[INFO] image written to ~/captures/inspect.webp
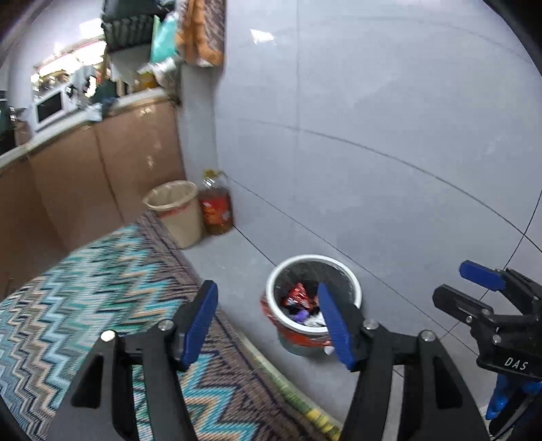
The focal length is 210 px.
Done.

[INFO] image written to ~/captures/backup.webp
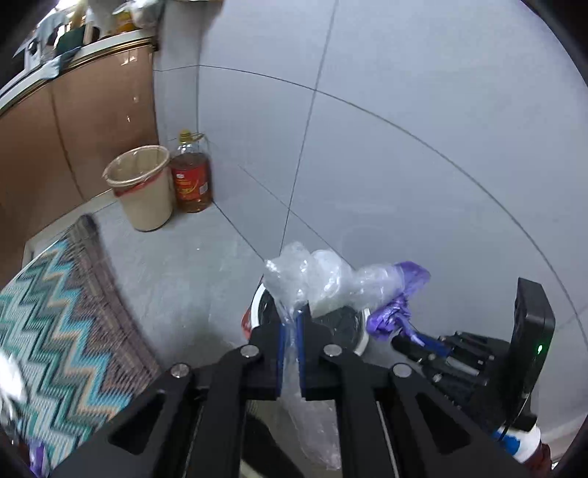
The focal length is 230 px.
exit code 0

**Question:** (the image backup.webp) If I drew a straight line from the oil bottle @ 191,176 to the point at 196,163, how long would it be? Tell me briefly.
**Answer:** roughly 55 millimetres

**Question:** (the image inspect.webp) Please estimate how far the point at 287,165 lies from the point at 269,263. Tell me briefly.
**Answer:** It comes to 488 millimetres.

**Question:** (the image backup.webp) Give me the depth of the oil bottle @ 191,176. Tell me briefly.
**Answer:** Roughly 785 millimetres.

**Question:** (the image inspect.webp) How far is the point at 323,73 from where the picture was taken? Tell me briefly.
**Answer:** Estimated at 388 millimetres.

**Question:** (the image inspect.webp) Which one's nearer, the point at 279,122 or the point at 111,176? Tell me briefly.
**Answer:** That's the point at 279,122.

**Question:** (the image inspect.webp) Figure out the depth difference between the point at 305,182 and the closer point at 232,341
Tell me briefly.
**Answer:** Just about 385 millimetres.

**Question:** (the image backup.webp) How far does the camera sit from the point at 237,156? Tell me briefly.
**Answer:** Around 644 millimetres.

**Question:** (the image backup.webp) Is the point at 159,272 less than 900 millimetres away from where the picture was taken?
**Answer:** yep

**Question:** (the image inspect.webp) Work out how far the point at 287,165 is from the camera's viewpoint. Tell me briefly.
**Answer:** Roughly 628 millimetres.

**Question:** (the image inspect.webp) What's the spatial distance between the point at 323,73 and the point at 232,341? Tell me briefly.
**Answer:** I'd say 538 millimetres.

